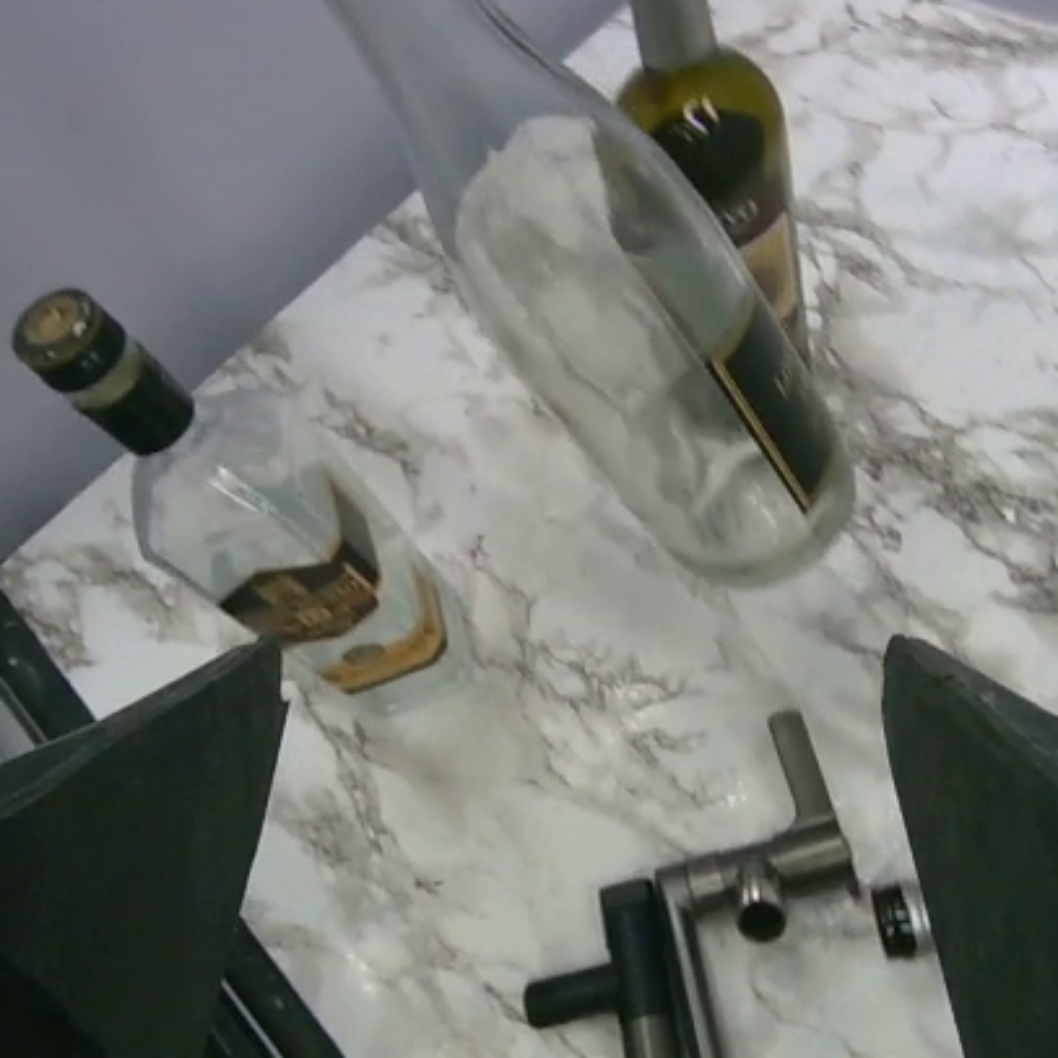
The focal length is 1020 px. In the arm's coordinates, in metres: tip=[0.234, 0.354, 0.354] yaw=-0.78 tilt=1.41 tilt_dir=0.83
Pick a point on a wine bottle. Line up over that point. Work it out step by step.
Wine bottle: pixel (250, 510)
Spot straight below the gripper: (782, 976)
Error right in the image ≈ -0.159 m
Error up in the image ≈ 0.135 m
Image right, in the arm's axes = (cos(yaw), sin(yaw)) = (cos(-0.78), sin(-0.78)) = (0.711, -0.703)
Image up, in the arm's axes = (-sin(yaw), cos(yaw)) = (0.703, 0.711)
Move = error right × image right + error up × image up = -0.159 × (0.711, -0.703) + 0.135 × (0.703, 0.711) = (-0.018, 0.208) m
New position = tip + move = (0.234, 0.354) + (-0.018, 0.208) = (0.216, 0.562) m
Distance to move = √((-0.018)² + 0.208²) = 0.209 m
Lined up before the move (within 0.02 m)? 0.209 ≥ 0.02, so no
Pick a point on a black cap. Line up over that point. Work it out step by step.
Black cap: pixel (81, 354)
Spot straight below the gripper: (782, 976)
Error right in the image ≈ -0.172 m
Error up in the image ≈ 0.144 m
Image right, in the arm's axes = (cos(yaw), sin(yaw)) = (cos(-0.78), sin(-0.78)) = (0.711, -0.703)
Image up, in the arm's axes = (-sin(yaw), cos(yaw)) = (0.703, 0.711)
Move = error right × image right + error up × image up = -0.172 × (0.711, -0.703) + 0.144 × (0.703, 0.711) = (-0.021, 0.223) m
New position = tip + move = (0.234, 0.354) + (-0.021, 0.223) = (0.213, 0.577) m
Distance to move = √((-0.021)² + 0.223²) = 0.224 m
Lined up before the move (within 0.02 m)? 0.224 ≥ 0.02, so no
